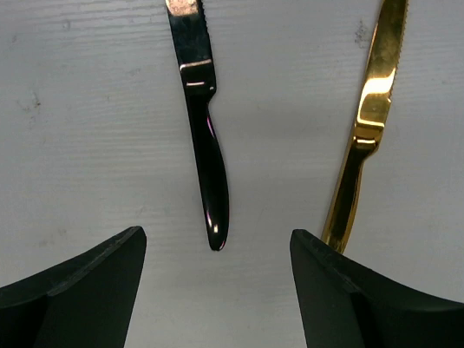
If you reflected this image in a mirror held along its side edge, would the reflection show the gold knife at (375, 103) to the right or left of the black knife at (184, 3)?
left
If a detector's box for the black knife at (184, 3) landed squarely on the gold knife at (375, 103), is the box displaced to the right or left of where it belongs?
right
